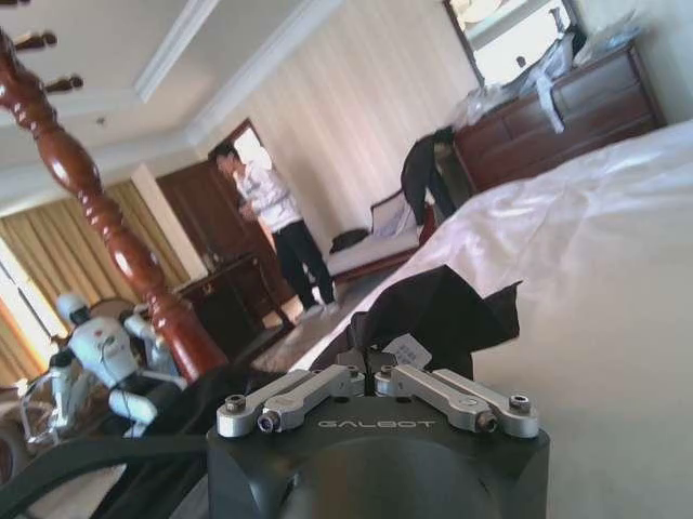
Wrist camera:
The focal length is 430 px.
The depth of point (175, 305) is 0.89 m.
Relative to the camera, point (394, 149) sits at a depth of 3.83 m.
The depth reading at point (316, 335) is 3.33 m.
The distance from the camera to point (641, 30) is 2.21 m.
